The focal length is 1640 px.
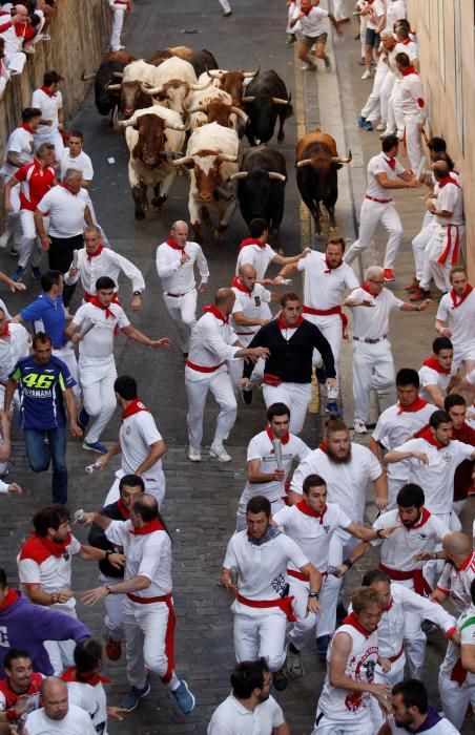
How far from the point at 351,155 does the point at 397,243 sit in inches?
160

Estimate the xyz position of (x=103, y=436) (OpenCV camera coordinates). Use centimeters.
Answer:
(-129, 66, 1573)

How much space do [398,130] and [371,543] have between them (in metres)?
11.6

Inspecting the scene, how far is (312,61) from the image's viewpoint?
90.6ft

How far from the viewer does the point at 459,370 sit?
15258mm

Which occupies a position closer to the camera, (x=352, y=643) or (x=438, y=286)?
(x=352, y=643)

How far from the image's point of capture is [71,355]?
1551cm

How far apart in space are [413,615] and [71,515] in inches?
160

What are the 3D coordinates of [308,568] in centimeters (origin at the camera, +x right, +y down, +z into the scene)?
(48, 135, 1103)

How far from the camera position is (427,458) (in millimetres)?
12180

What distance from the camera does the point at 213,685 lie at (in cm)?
1179

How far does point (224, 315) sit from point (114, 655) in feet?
13.0

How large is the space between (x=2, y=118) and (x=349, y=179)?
4.98 metres

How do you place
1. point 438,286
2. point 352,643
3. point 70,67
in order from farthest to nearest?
1. point 70,67
2. point 438,286
3. point 352,643

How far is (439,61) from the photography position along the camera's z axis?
21531 mm

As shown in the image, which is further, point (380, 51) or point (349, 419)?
point (380, 51)

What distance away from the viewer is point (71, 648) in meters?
11.2

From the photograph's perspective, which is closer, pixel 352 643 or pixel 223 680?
pixel 352 643

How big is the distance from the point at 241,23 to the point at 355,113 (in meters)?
6.16

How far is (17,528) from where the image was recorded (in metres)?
13.9

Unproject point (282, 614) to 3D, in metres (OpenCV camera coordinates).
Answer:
(0.30, 1.68, 11.11)

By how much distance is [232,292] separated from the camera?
581 inches

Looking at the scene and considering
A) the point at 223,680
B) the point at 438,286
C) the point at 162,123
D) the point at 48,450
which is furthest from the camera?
the point at 162,123
